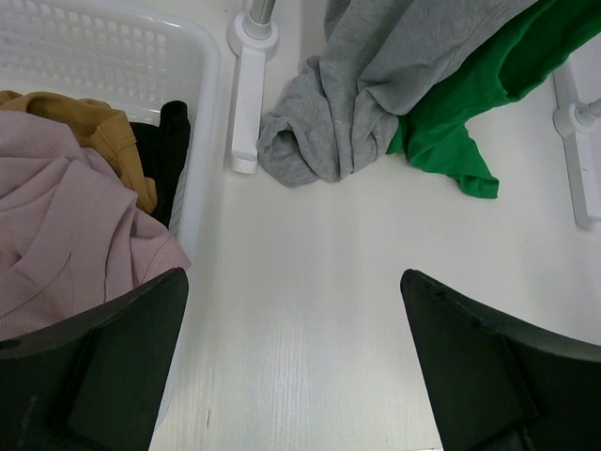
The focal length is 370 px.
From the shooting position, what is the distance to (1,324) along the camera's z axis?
22.9cm

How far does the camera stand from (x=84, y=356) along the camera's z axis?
0.08 meters

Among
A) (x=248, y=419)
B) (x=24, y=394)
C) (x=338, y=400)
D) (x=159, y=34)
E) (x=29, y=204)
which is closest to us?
(x=24, y=394)

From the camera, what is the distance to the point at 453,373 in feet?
0.34

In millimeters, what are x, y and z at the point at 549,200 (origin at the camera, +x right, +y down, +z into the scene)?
(369, -42, 539)

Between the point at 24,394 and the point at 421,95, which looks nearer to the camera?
the point at 24,394

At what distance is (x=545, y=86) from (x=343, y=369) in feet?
1.86

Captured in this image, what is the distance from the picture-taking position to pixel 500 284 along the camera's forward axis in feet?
1.56

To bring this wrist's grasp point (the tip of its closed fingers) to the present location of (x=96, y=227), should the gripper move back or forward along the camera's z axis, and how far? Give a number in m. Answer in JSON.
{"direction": "forward", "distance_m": 0.090}

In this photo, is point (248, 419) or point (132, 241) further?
point (248, 419)

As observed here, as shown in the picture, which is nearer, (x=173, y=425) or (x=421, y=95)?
(x=173, y=425)

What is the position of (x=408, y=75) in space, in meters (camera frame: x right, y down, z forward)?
(0.107, -0.153, 0.362)

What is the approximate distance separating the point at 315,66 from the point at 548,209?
1.301ft

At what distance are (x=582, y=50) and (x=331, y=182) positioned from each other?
584 mm

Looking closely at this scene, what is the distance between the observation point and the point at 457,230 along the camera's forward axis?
0.48 meters

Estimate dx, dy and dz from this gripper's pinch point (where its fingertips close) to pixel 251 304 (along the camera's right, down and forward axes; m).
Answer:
(-0.051, 0.060, 0.232)

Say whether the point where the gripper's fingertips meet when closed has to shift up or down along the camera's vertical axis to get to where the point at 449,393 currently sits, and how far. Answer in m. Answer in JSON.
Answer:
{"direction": "down", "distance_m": 0.028}

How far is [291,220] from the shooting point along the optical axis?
417 millimetres

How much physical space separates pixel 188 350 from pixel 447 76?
366 mm

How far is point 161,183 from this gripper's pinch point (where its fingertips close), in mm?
198

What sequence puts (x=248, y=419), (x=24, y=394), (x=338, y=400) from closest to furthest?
(x=24, y=394)
(x=248, y=419)
(x=338, y=400)

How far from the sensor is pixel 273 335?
38.0 centimetres

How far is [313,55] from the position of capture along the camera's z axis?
448 mm

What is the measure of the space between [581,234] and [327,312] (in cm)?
42.0

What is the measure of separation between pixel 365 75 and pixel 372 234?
0.614 feet

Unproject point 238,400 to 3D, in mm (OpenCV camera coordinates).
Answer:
(-61, 167, 355)

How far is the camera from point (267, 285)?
1.284 ft
